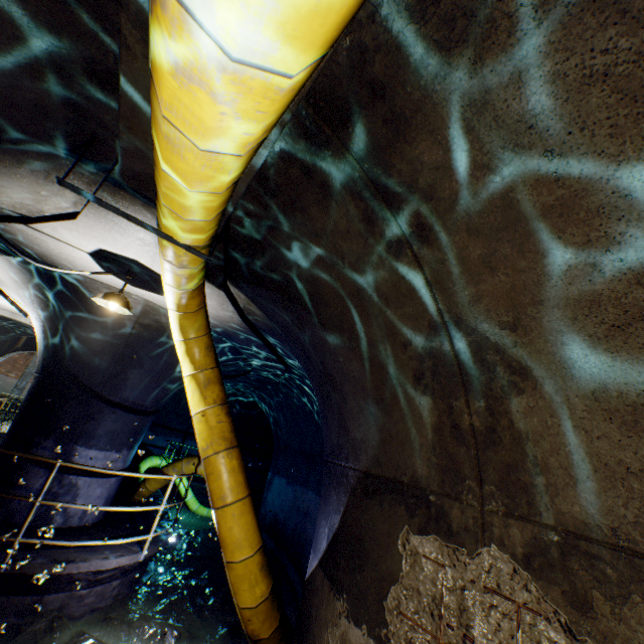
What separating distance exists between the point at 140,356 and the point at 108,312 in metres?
1.02

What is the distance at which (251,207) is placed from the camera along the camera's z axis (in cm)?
252

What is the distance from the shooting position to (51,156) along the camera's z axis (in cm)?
248

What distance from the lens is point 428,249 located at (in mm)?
1816

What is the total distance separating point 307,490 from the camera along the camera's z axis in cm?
895

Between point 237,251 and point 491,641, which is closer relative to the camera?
point 491,641

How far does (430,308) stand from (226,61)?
5.25 ft

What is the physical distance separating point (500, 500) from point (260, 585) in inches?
110

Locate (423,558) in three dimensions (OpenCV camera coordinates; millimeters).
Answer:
(629, 1475, 2004)

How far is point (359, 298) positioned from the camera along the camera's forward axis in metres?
2.41

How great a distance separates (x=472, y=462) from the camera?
187 centimetres

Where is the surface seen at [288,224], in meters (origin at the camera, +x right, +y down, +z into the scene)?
(-0.26, -0.74, 2.46)

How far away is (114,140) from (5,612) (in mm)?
6036

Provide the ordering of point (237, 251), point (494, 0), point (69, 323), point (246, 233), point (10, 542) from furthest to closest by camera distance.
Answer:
point (69, 323)
point (10, 542)
point (237, 251)
point (246, 233)
point (494, 0)

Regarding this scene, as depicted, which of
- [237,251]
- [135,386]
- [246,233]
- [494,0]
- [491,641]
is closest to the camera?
[494,0]

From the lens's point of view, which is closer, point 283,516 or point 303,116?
point 303,116

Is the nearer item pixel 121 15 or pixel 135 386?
pixel 121 15

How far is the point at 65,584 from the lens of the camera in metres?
4.56

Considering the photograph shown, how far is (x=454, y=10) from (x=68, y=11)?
1.74 meters

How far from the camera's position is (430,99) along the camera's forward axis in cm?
138

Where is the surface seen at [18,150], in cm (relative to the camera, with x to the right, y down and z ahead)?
(-227, -129, 241)

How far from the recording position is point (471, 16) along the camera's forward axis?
3.74ft

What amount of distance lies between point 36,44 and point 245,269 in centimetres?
208
